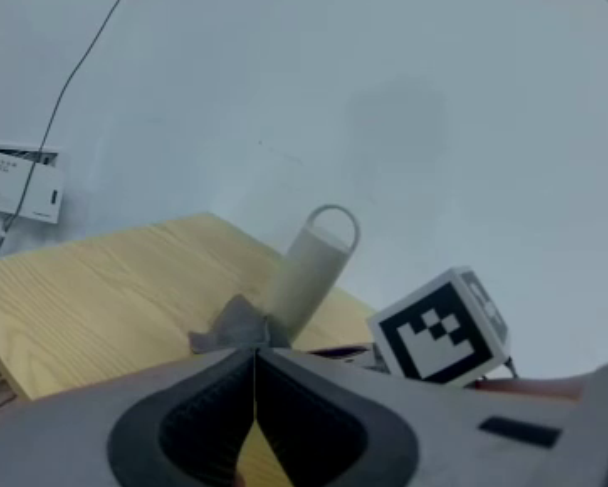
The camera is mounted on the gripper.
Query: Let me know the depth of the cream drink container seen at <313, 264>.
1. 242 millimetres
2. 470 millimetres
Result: 1. 242 millimetres
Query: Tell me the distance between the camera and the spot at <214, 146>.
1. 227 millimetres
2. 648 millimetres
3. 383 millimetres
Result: 2. 648 millimetres
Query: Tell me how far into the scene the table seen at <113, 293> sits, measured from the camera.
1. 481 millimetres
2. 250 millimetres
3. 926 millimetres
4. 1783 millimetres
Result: 2. 250 millimetres
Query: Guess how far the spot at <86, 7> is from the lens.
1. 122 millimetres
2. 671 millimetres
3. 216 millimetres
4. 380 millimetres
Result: 4. 380 millimetres
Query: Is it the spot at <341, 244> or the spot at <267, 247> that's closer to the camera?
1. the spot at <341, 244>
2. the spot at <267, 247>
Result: 1. the spot at <341, 244>
